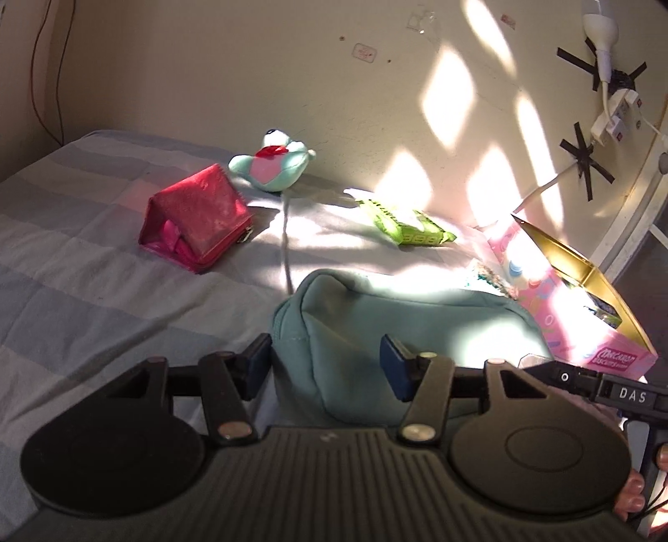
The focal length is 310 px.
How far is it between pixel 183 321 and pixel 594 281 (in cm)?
76.3

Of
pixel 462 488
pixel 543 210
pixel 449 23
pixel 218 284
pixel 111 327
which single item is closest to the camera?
pixel 462 488

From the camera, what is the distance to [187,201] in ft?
0.747

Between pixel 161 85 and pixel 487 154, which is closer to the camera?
pixel 161 85

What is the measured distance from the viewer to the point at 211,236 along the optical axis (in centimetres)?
23.9

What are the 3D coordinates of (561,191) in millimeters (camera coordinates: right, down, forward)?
(500, -175, 508)

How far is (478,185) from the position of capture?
510 millimetres

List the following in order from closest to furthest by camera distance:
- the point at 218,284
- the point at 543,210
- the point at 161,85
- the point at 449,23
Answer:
the point at 218,284 → the point at 449,23 → the point at 161,85 → the point at 543,210

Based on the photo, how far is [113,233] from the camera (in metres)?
0.229

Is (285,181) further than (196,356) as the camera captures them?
Yes

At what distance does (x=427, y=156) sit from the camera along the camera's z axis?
47.9cm

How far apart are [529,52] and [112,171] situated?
653mm

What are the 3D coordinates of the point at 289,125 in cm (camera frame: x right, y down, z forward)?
(-5.9, -23.2, 44.6)

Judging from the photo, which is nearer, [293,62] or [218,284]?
[218,284]

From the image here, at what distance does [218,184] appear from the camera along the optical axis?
0.270m

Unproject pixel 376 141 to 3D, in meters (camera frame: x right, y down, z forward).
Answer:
(0.080, -0.213, 0.464)

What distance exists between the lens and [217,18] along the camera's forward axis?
321 mm

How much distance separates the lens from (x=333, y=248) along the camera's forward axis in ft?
1.069

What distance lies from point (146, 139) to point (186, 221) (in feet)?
1.057

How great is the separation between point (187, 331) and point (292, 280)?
10.4cm

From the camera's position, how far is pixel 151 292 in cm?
20.1

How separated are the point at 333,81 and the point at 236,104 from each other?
15.2 cm

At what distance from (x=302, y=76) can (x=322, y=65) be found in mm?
33
